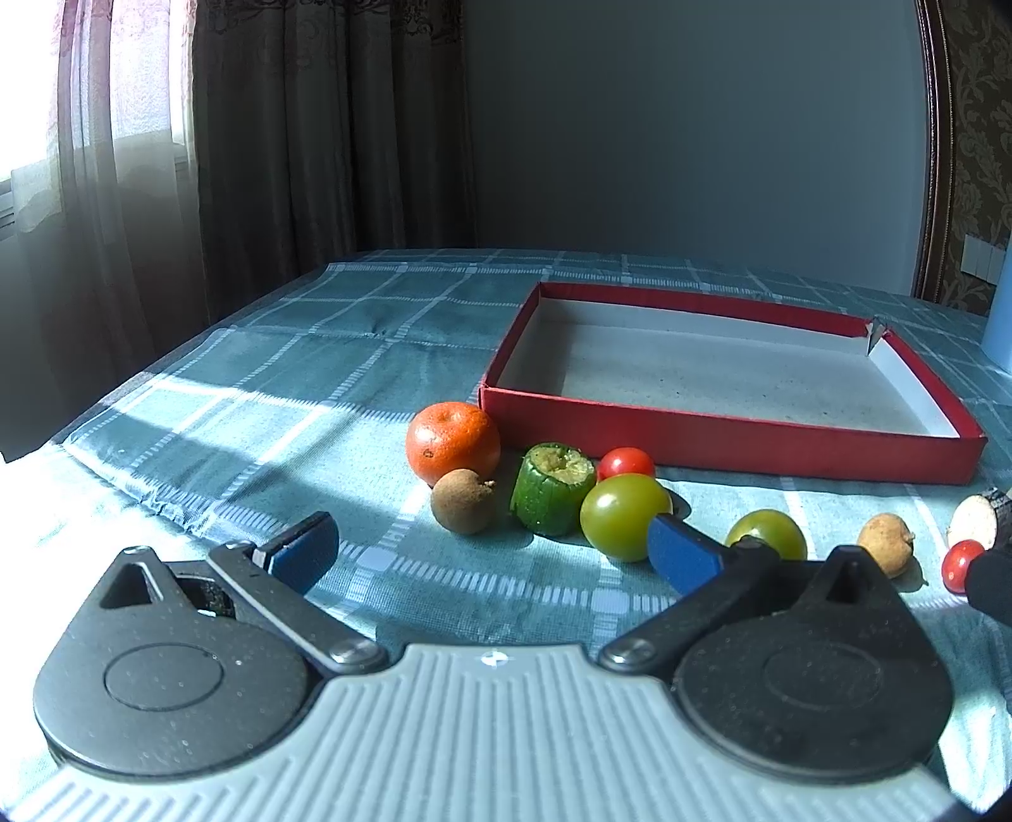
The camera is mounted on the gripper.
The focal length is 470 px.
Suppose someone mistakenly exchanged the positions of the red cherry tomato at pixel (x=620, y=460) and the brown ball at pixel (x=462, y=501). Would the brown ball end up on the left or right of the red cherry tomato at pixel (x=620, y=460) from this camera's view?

Right.

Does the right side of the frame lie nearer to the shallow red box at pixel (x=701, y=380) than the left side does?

Yes.

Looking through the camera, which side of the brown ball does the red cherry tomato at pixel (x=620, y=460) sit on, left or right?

Right.

